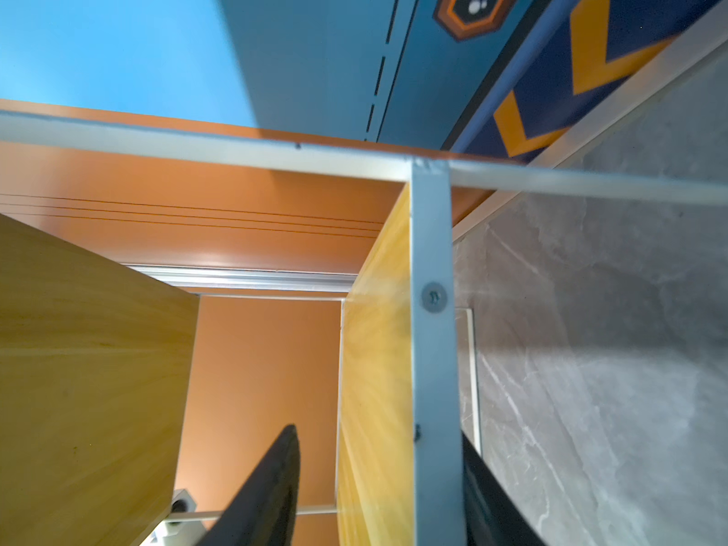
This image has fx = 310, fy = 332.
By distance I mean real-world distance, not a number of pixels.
Between the spot at pixel (110,285) and the spot at pixel (608,313), how far is it? No need to be exact. Say it as you would aloud.
three hundred thirty millimetres
Depth estimate for the spot at pixel (448,484), please. No need to be exact. Say it as you would aloud.
seventy millimetres
what depth is the spot at pixel (720,270) at
No need to be exact. Say it as you would aloud.
one hundred forty-two millimetres
Tell me how far into the scene the spot at pixel (106,337) sits, measured from the camera. No need to be exact. Say it as you would aloud.
two hundred eight millimetres
how far away is the spot at pixel (110,285) from the camera in this shot
No need to be exact. Say it as you would aloud.
two hundred nine millimetres
Find the distance between the spot at pixel (671,133) and the camera. No need to be exact. Say it as you would aloud.
one hundred sixty-four millimetres
Tell me how far into the scene the spot at pixel (403,396) sits, measured from the camera. No need to be exact. Say it as you would aloud.
eighty-one millimetres
Under 280 millimetres from the camera, the spot at pixel (608,313)?
yes
